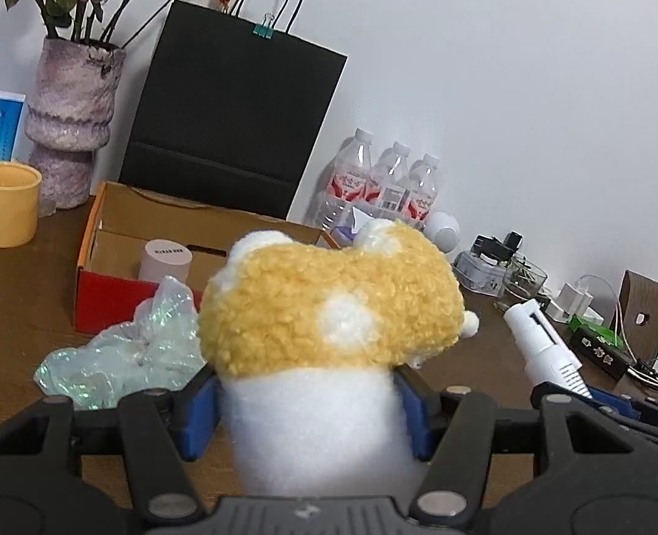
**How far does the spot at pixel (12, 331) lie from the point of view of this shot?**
0.346 m

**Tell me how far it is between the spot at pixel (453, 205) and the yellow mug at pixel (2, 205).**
0.796 m

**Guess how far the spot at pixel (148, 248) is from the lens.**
0.472 m

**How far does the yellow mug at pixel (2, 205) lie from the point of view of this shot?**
0.420 m

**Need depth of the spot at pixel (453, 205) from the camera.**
0.915 m

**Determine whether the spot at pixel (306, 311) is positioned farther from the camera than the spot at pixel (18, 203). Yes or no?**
no

